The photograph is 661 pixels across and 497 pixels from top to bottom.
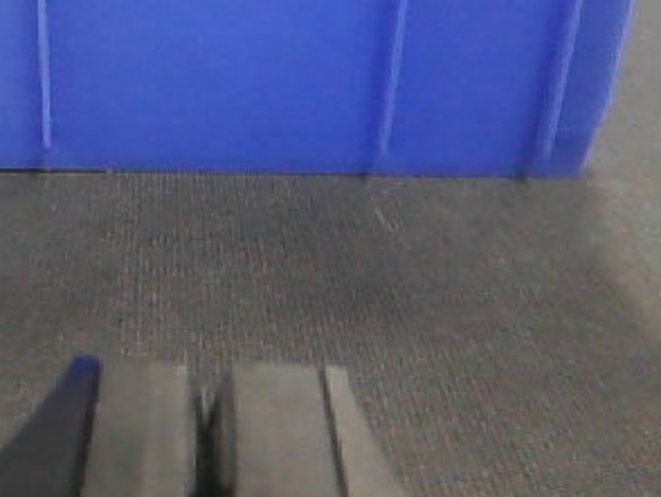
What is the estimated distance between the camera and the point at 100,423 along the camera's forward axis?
10.0cm

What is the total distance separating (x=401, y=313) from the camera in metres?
0.377

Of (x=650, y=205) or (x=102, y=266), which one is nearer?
(x=102, y=266)

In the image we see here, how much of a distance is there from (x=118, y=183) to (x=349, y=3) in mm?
115

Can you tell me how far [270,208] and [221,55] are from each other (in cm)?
6.2

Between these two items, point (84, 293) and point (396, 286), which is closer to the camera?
point (84, 293)

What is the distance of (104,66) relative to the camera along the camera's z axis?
1.361 feet

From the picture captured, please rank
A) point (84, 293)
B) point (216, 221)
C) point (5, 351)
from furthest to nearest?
1. point (216, 221)
2. point (84, 293)
3. point (5, 351)

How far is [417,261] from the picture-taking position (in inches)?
16.01

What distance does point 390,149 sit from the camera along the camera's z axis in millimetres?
457

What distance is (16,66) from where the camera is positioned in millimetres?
408

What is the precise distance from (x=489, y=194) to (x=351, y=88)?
0.236 feet

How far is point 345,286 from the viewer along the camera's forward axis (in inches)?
15.25

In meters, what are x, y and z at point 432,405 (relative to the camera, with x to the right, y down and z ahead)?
(0.029, 0.046, 0.335)

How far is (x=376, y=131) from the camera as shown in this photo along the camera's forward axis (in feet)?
1.480

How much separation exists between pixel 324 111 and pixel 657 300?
14.0cm

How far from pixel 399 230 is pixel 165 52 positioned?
4.39 inches

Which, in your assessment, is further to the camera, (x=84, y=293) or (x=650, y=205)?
(x=650, y=205)

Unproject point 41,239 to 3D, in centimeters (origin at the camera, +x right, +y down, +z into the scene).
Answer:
(-10.5, -0.3, 39.5)

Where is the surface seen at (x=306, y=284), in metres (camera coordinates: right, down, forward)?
(-0.008, 0.012, 0.386)

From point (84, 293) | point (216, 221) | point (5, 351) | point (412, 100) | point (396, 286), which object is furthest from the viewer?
point (412, 100)

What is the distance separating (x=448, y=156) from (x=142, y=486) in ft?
1.258

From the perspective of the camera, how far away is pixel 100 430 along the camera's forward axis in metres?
0.098
